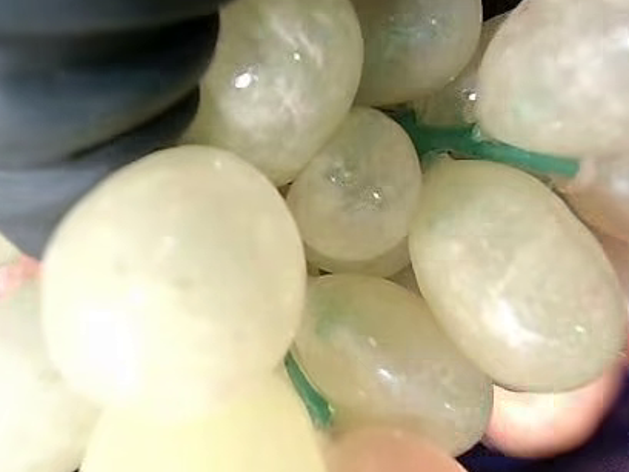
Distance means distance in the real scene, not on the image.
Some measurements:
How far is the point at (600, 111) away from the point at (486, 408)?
5.3 centimetres.
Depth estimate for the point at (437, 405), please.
8.1 centimetres.
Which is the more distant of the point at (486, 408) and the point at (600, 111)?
The point at (486, 408).
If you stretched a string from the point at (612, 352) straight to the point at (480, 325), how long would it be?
2.0 centimetres.
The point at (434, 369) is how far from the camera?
8.1 centimetres.
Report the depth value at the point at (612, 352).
7.2 centimetres.
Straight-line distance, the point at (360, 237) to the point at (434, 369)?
2.6 centimetres.
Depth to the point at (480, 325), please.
7.4 centimetres.
